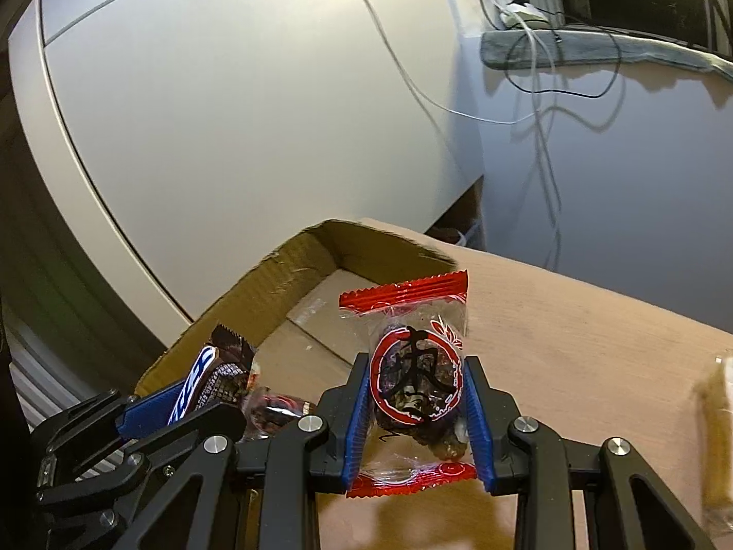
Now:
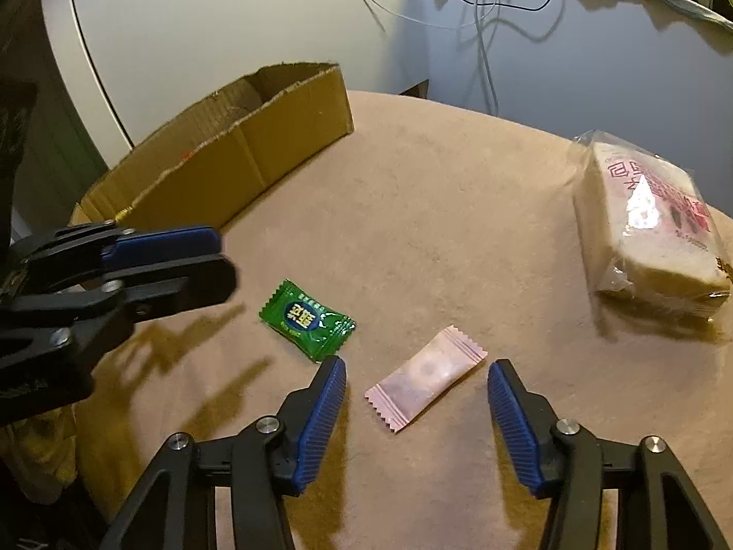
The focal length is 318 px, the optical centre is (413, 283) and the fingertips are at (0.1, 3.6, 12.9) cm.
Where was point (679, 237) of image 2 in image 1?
out of view
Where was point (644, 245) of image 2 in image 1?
out of view
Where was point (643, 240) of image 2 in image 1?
out of view
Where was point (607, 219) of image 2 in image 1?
[730, 470]
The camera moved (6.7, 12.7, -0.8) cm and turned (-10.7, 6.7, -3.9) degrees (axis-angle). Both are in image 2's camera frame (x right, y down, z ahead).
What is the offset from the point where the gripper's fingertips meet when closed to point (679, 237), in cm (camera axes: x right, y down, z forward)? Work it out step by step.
Same point in image 1: out of view, so can't triangulate
Depth by eye ~ 11.4 cm
Right of the camera ~ 13.1 cm
Down from the camera ~ -2.3 cm
From the fingertips = (right, down, depth) - fingertips = (13.1, -2.3, 11.4) - (0.1, 3.6, 12.9) = (13.0, -5.9, -1.5) cm
Is that point where the fingertips would close? no
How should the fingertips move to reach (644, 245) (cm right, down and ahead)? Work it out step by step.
Same point in image 1: out of view, so can't triangulate
Depth by eye ~ 11.5 cm
Right of the camera ~ 10.5 cm
Down from the camera ~ -1.7 cm
From the fingertips = (right, down, depth) - fingertips = (10.5, -1.7, 11.5) - (0.1, 3.6, 12.9) = (10.4, -5.3, -1.4) cm
Is that point where the fingertips would close? no
